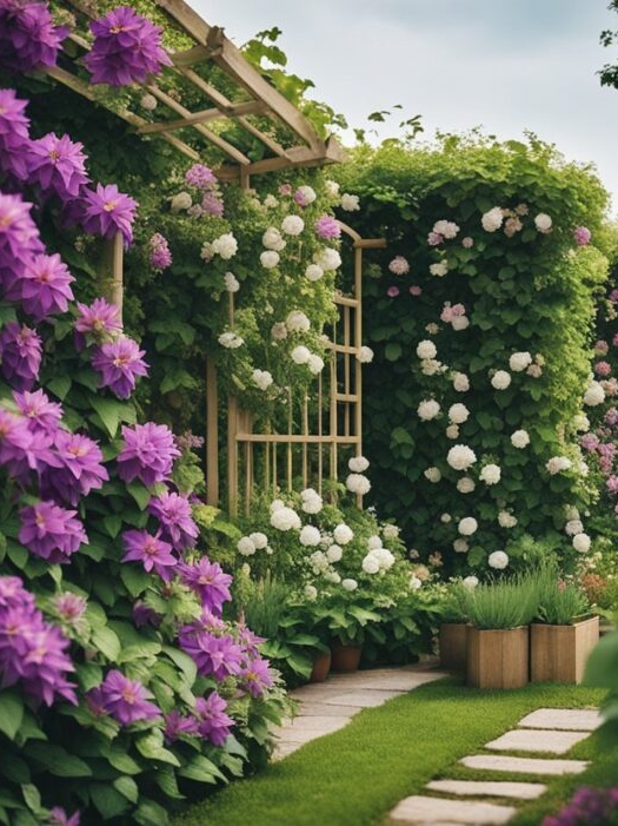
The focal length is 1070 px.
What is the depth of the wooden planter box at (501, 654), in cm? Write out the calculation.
Edges: (497, 629), (497, 689)
Real size ≈ 27.5 cm
Apparent size = 689 - 629 = 60 px
Depth = focal length · real size / apparent size = 1070 · 27.5 / 60 = 490.4 cm
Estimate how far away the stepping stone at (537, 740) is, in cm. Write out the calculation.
Edges: (485, 746), (589, 734)
Real size ≈ 36.5 cm
Apparent size = √((589 - 485)² + (746 - 734)²) = 105 px
Depth = focal length · real size / apparent size = 1070 · 36.5 / 105 = 372.0 cm
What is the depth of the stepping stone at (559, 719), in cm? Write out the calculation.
Edges: (519, 720), (601, 722)
Real size ≈ 31.3 cm
Apparent size = √((601 - 519)² + (722 - 720)²) = 82 px
Depth = focal length · real size / apparent size = 1070 · 31.3 / 82 = 408.4 cm
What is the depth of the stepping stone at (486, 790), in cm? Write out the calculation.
Edges: (426, 787), (545, 792)
Real size ≈ 34.6 cm
Apparent size = √((545 - 426)² + (792 - 787)²) = 119 px
Depth = focal length · real size / apparent size = 1070 · 34.6 / 119 = 311.1 cm
